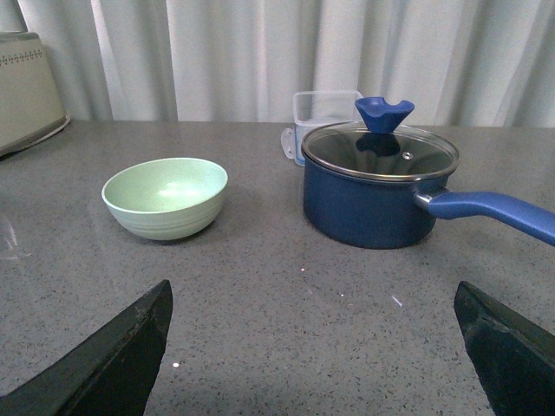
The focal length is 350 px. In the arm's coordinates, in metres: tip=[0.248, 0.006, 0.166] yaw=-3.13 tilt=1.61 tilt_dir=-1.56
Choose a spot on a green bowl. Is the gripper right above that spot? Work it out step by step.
Green bowl: pixel (165, 198)
Going straight down, the gripper lands: below the image
Offset right in the image ~ -0.151 m
Offset up in the image ~ 0.307 m
Image right, in the arm's axes = (cos(yaw), sin(yaw)) = (cos(-3.13), sin(-3.13)) = (-1.000, -0.012)
Image up, in the arm's axes = (-sin(yaw), cos(yaw)) = (0.012, -1.000)
Move = offset right * image right + offset up * image up = -0.151 * (-1.000, -0.012) + 0.307 * (0.012, -1.000) = (0.155, -0.305) m
Goal = tip + move = (0.248, 0.006) + (0.155, -0.305) = (0.403, -0.299) m
Length of the move = sqrt(0.155**2 + (-0.305)**2) = 0.342 m
Lined up (within 0.02 m)? 0.342 >= 0.02, so no
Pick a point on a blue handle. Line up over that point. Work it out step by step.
Blue handle: pixel (382, 117)
Going straight down, the gripper lands: below the image
Offset right in the image ~ 0.095 m
Offset up in the image ~ 0.271 m
Image right, in the arm's axes = (cos(yaw), sin(yaw)) = (cos(-3.13), sin(-3.13)) = (-1.000, -0.012)
Image up, in the arm's axes = (-sin(yaw), cos(yaw)) = (0.012, -1.000)
Move = offset right * image right + offset up * image up = 0.095 * (-1.000, -0.012) + 0.271 * (0.012, -1.000) = (-0.092, -0.272) m
Goal = tip + move = (0.248, 0.006) + (-0.092, -0.272) = (0.156, -0.266) m
Length of the move = sqrt((-0.092)**2 + (-0.272)**2) = 0.287 m
Lined up already (within 0.02 m)? 0.287 >= 0.02, so no
